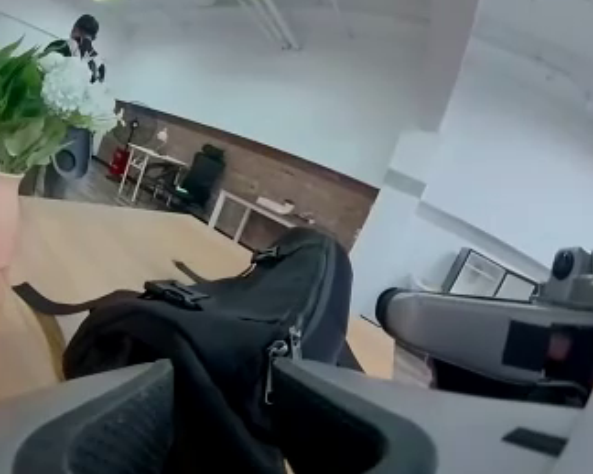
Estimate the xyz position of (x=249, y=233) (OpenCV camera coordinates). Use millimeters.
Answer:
(-585, -46, 3482)

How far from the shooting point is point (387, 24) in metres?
2.772

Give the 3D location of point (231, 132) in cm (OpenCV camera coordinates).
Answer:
(-82.6, -141.0, 348.0)

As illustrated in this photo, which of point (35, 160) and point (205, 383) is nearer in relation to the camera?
point (205, 383)

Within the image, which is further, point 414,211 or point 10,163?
point 414,211

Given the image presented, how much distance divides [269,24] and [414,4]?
62.41 inches

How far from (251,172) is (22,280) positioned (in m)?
3.375

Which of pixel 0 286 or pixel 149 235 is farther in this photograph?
pixel 149 235

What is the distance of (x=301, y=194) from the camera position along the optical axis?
3.321 metres

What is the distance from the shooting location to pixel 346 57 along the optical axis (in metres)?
3.022

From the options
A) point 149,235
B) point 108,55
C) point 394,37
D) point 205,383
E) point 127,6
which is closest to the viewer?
point 205,383

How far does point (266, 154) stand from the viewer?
3413mm

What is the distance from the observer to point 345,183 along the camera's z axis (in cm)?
317.1

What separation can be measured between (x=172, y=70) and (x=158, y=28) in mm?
1114

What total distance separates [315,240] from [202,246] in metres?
0.387

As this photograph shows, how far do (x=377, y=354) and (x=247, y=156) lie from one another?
10.703 feet

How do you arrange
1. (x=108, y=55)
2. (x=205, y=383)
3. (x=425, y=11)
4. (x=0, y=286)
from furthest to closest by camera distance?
(x=108, y=55), (x=425, y=11), (x=0, y=286), (x=205, y=383)

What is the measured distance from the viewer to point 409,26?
2.697m

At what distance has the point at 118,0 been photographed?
312.5 cm

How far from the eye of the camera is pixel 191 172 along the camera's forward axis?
341.3 cm

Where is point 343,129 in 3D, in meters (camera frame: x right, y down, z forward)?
(0.562, -1.215, 3.090)

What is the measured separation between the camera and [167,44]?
12.196ft

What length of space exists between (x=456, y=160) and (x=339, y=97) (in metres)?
1.435
